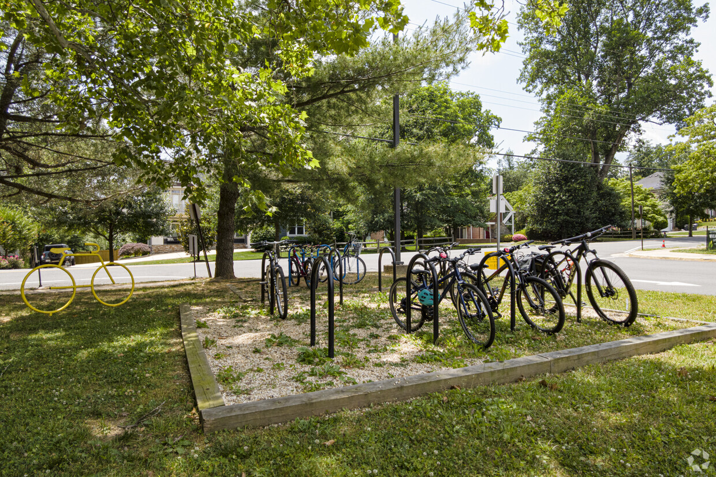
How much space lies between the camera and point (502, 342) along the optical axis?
4789 mm

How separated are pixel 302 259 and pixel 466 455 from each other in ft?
28.3

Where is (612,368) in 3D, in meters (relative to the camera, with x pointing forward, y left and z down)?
(4.00, -2.40, 1.22)

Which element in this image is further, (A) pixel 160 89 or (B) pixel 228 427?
(A) pixel 160 89

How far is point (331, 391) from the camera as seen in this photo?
328 centimetres

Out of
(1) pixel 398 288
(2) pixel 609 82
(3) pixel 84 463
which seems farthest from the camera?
(2) pixel 609 82

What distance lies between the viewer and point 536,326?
17.4 feet

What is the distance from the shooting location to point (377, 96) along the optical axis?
32.8 feet

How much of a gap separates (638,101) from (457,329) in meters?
34.9

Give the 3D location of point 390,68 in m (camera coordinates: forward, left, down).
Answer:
(8.77, -0.67, -3.51)

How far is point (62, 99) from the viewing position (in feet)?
19.7

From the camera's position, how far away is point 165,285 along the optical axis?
11.9m

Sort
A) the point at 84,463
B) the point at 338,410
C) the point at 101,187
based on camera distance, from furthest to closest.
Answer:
the point at 101,187 > the point at 338,410 > the point at 84,463

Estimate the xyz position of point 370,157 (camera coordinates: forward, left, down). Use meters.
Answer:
(9.72, -0.28, -1.86)

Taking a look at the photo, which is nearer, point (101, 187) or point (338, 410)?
point (338, 410)

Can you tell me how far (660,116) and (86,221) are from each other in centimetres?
4076

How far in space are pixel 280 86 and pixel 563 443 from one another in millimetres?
5424

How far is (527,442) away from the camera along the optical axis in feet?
8.89

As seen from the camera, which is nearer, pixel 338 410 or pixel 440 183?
pixel 338 410

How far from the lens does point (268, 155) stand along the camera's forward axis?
231 inches

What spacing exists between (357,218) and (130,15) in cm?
2598

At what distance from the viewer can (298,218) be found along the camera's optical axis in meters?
25.1

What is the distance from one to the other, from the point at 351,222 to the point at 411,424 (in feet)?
110
